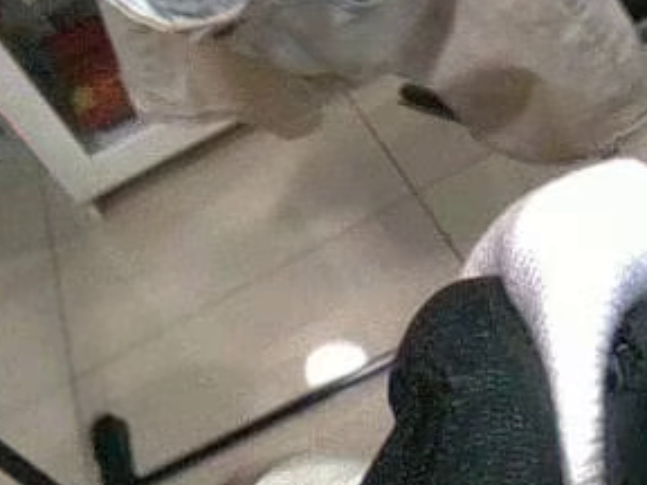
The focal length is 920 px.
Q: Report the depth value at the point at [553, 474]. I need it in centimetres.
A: 6.4 centimeters
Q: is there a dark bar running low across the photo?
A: yes, there's a dark bar near the bottom.
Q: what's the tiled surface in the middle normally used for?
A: walking on
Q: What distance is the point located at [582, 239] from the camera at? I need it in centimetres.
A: 8.0 centimeters
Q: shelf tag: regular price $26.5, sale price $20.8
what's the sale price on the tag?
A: $20.8
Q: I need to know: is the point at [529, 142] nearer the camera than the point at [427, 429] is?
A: no
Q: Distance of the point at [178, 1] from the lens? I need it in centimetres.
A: 66.1 centimeters
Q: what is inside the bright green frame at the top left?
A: the frame is white, not green; something reddish is inside
